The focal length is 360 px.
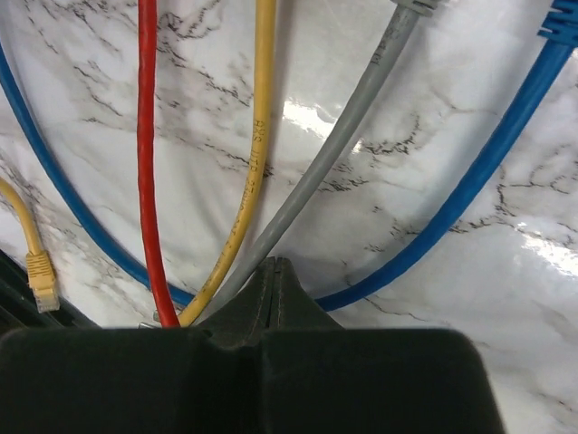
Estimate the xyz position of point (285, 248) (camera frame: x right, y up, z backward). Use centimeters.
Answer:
(-0.1, -1.3, -14.8)

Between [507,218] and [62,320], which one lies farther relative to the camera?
[62,320]

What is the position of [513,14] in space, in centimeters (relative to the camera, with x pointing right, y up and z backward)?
(5.6, 5.1, -8.8)

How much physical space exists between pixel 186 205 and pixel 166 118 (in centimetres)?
3.8

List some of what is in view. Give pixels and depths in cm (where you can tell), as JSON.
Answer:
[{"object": "loose yellow plug", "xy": [40, 270], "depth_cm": 22.5}, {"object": "grey cable", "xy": [334, 154]}, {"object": "yellow cable", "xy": [253, 154]}, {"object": "blue cable", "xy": [470, 198]}]

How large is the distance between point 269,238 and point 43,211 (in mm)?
162

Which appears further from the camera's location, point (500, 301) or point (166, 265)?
point (166, 265)

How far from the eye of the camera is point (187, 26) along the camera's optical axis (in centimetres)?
12.5

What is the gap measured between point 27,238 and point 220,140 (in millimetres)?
164

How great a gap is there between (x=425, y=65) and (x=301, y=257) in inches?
3.25

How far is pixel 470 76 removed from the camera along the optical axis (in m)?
0.097

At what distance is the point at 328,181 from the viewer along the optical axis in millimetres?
128

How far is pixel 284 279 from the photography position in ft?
0.376

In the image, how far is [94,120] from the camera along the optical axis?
163 millimetres

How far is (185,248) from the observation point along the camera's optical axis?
173 millimetres

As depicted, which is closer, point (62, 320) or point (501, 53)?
point (501, 53)

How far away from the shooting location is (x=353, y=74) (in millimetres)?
109

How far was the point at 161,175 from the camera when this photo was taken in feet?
0.524
